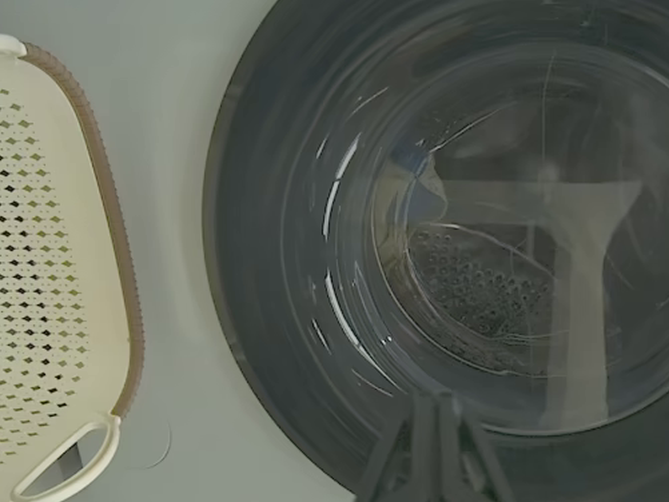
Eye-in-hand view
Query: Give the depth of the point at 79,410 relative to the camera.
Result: 54.3 cm
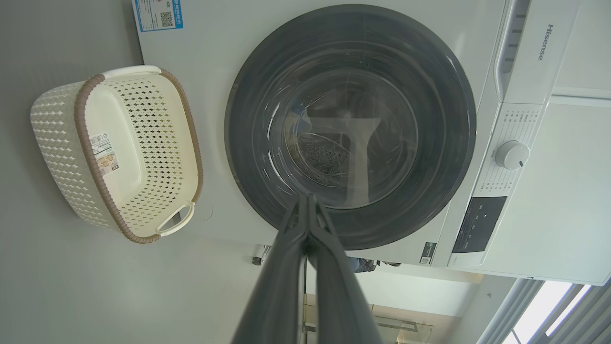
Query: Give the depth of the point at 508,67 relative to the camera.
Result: 36.2 cm
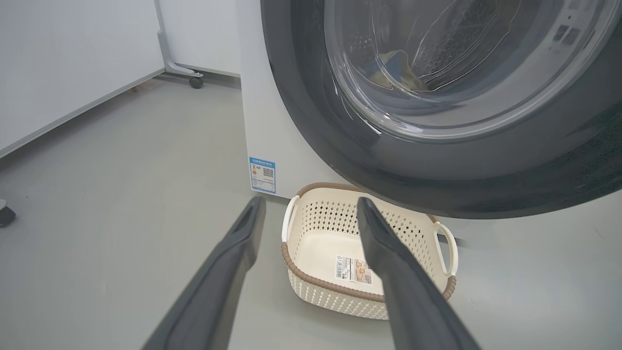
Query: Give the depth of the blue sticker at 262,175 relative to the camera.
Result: 59.0 cm
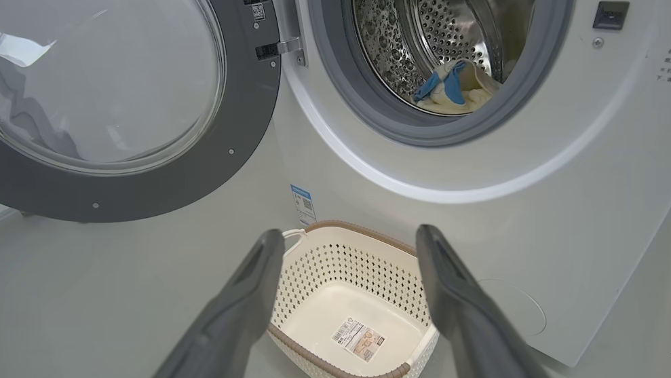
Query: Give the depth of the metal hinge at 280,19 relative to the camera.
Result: 47.6 cm
